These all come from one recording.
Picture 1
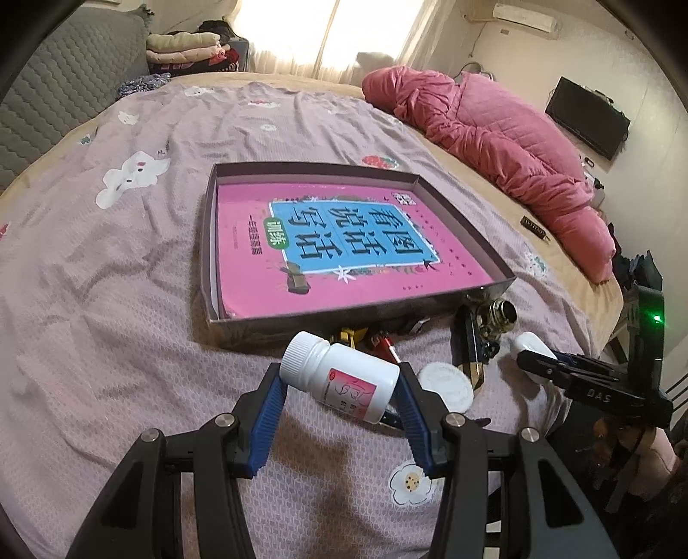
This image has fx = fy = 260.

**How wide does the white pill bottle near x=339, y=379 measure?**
Roughly 26 mm

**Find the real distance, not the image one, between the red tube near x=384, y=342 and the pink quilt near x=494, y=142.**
Roughly 825 mm

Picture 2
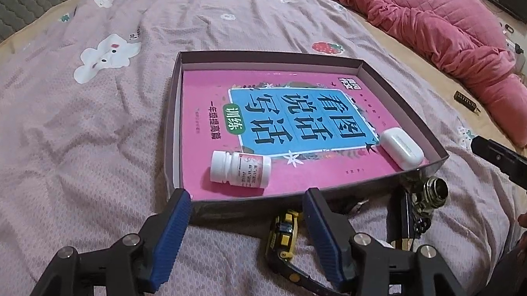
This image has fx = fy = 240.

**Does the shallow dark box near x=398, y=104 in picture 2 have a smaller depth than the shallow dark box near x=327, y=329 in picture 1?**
No

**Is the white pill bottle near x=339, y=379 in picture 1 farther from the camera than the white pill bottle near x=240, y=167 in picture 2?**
No

